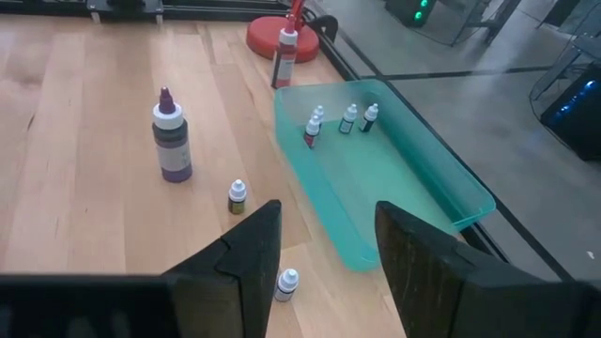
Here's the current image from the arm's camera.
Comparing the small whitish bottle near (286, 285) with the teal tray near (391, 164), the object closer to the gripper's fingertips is the small whitish bottle.
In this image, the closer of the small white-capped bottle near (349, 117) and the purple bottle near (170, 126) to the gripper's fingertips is the purple bottle.
